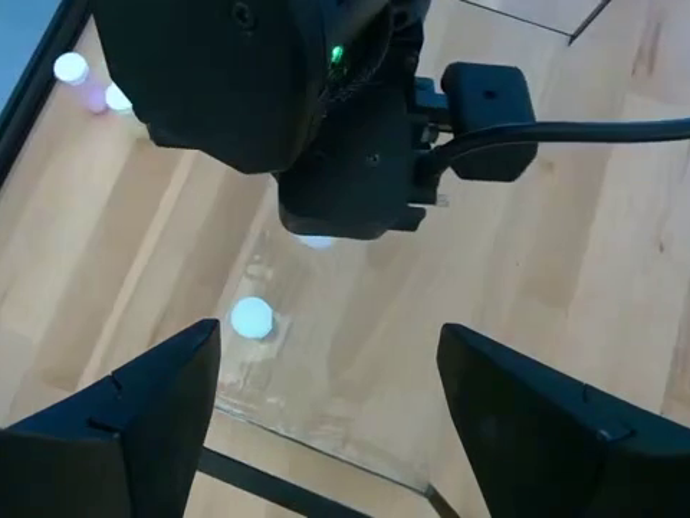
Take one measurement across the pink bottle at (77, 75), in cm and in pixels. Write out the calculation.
Real size: about 5.6 cm
Edge pixels: (59, 56), (105, 104)
Apparent size = sqrt((105 - 59)^2 + (104 - 56)^2) = 66 px
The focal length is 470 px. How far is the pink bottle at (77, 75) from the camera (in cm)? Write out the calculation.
Depth = focal length * real size / apparent size = 470 * 5.6 / 66 = 39.9 cm
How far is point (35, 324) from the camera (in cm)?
40.9
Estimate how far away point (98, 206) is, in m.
0.429
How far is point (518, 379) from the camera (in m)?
0.074
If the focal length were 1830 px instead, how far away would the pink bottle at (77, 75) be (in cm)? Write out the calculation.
Depth = focal length * real size / apparent size = 1830 * 5.6 / 66 = 155.3 cm
